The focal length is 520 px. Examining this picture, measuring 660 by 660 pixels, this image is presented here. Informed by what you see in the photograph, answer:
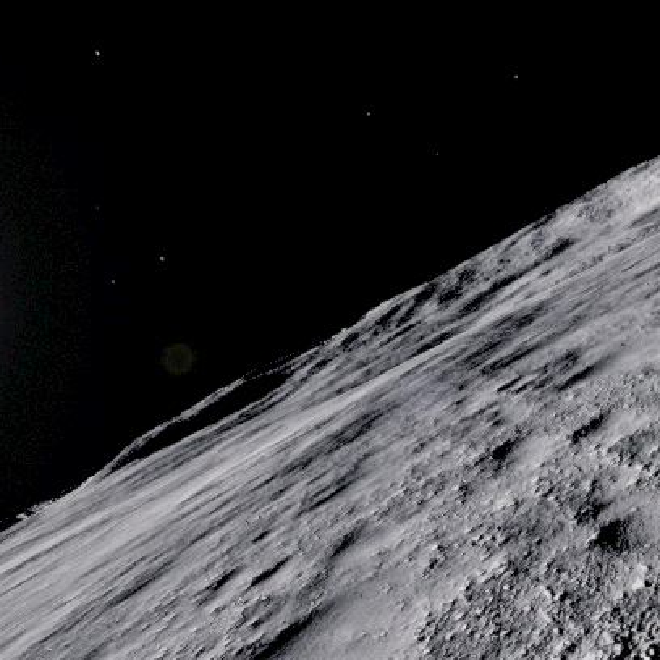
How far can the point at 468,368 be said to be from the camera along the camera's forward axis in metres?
14.4

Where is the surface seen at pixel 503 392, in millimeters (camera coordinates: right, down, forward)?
(3036, 1181, 9435)

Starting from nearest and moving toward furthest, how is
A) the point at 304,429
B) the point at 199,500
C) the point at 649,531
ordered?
the point at 649,531, the point at 199,500, the point at 304,429

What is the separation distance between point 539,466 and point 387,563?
1882mm

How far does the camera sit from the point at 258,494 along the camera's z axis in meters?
12.0

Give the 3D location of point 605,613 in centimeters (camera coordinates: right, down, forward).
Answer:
(157, 165, 298)

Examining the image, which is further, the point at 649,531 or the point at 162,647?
the point at 162,647

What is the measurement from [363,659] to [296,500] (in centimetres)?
588

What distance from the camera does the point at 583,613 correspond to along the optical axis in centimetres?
306

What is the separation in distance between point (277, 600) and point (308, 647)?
51.4 inches

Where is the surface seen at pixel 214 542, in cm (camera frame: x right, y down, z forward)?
(-223, 412, 940)

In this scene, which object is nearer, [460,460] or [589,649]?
[589,649]

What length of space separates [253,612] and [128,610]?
3800 mm

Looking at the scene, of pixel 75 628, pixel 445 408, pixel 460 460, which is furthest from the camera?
pixel 445 408

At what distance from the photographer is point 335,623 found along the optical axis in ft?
13.9

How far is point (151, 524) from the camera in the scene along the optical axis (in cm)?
1614

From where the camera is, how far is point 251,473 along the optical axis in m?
16.0

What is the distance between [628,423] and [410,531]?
245cm

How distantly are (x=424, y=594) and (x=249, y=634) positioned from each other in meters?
1.94

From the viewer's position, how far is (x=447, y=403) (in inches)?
435

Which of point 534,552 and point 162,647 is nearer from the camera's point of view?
point 534,552

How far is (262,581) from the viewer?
6068 millimetres

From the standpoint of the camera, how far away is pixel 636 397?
19.8 feet
